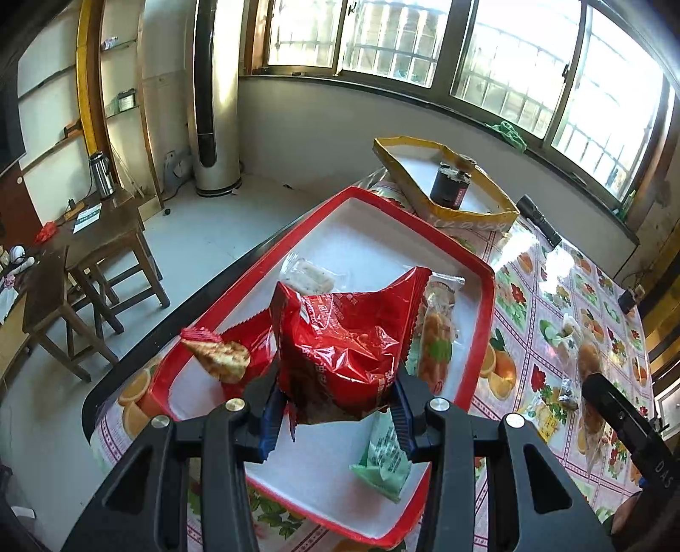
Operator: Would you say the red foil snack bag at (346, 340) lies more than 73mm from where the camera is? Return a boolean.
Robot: True
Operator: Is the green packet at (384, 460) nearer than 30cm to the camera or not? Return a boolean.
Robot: True
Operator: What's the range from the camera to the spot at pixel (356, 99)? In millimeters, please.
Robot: 1167mm.
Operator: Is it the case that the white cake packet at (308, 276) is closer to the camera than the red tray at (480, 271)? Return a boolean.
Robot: True
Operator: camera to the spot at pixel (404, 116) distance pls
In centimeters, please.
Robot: 111.0cm.
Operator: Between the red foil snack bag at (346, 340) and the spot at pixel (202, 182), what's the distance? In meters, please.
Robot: 2.003m.
